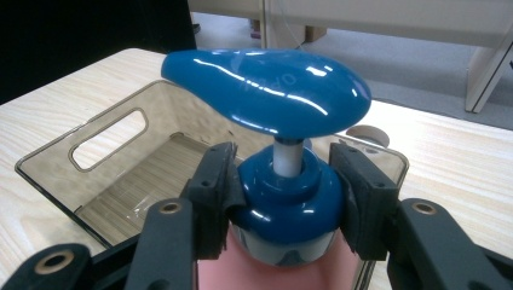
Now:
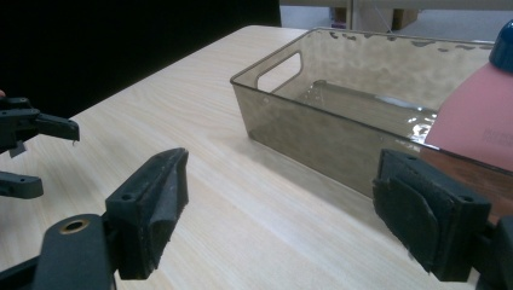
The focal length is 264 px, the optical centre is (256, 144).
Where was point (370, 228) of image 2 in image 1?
out of view
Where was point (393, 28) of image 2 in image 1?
[306, 40]
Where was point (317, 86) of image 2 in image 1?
[172, 141]
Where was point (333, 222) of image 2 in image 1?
out of view
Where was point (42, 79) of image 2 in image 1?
out of view
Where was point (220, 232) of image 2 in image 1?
out of view
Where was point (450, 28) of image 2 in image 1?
[353, 44]
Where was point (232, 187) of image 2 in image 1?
out of view
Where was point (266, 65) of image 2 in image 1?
[84, 134]
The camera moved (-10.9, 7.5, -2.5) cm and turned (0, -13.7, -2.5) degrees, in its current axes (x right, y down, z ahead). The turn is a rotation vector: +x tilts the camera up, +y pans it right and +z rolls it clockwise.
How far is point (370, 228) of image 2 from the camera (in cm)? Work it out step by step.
In image 1: out of view, so can't triangulate
Estimated depth ≈ 20.2 cm
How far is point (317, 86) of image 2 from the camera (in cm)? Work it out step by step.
In image 1: (172, 141)
Lens distortion: small
Corrected for the turn = (172, 141) rotated by (0, 13.7, 2.5) degrees = (238, 139)
Parallax in x = 238 − 317 = -79 px
Pixels from centre = 238 − 256 = -18 px
Depth = (focal length × move right − pixels from centre × move ahead) ÷ parallax = (264 × (-10.9) − (-18) × (-2.5)) ÷ (-79) = (-2877.6 − 45) ÷ (-79) = -2922.6 ÷ (-79) = 37.0 cm
